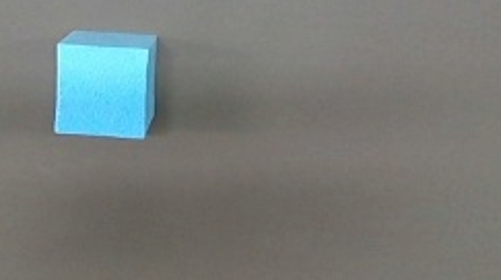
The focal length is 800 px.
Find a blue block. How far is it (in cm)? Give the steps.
Pixel: (104, 66)
Endpoints: (57, 82), (154, 86)
Size in the image = √((154 − 57)² + (86 − 82)²) = 97 px
True size ≈ 6.2 cm
Distance from the camera = focal length × true size ÷ size in the image = 800 × 6.2 ÷ 97 = 51.1 cm
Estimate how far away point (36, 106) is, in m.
0.575
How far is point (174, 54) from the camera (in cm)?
56.7
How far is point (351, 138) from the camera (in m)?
0.573
